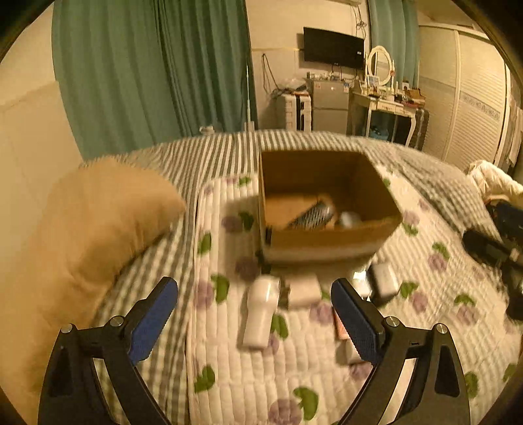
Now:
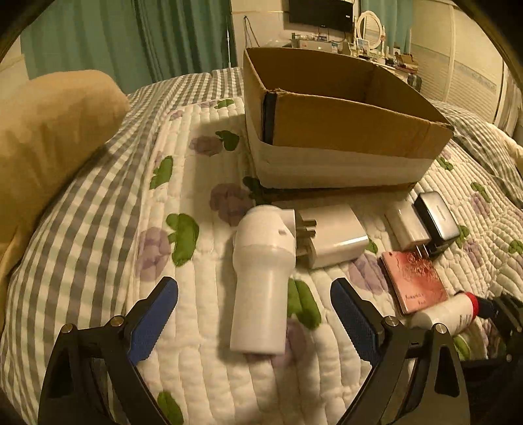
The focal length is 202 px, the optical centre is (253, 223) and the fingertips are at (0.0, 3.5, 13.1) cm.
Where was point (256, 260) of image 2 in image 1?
[257, 304]
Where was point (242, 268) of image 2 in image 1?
[250, 307]
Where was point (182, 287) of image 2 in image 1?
[220, 313]
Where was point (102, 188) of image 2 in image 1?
[170, 256]
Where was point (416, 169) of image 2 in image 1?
[373, 246]
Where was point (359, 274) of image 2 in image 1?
[315, 313]
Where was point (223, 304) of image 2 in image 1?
[240, 323]
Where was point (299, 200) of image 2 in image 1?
[287, 268]
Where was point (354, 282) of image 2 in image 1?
[311, 318]
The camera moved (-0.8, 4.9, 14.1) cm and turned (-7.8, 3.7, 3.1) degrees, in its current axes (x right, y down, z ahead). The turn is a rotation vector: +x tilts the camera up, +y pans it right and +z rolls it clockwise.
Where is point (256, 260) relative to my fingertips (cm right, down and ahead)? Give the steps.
Same point in image 1: (257, 304)
Lens distortion: too large to triangulate
Depth ≈ 11.9 cm
Right of the camera = (x - centre x) · depth / focal length = (256 - 253) · 11.9 / 202 = 0.2 cm
Down from the camera = (y - centre y) · depth / focal length = (260 - 223) · 11.9 / 202 = 2.2 cm
Offset = (right, down, depth) - fingertips = (0.2, 2.2, 11.9) - (0.0, 3.5, 13.1) = (0.2, -1.3, -1.2) cm
If I closed now, would that point be between the fingertips? maybe
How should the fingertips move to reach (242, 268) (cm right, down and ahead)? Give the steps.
Same point in image 1: (250, 307)
Lens distortion: small
Corrected for the turn = (250, 307) rotated by (7.8, -3.7, -3.1) degrees = (241, 277)
Parallax in y = 277 - 268 = 9 px, too small to triangulate
Depth ≈ 12.1 cm
Right of the camera = (x - centre x) · depth / focal length = (242 - 253) · 12.1 / 202 = -0.7 cm
Down from the camera = (y - centre y) · depth / focal length = (268 - 223) · 12.1 / 202 = 2.7 cm
Offset = (right, down, depth) - fingertips = (-0.7, 2.7, 12.1) - (0.0, 3.5, 13.1) = (-0.7, -0.8, -1.0) cm
If I closed now, would that point be between the fingertips? yes
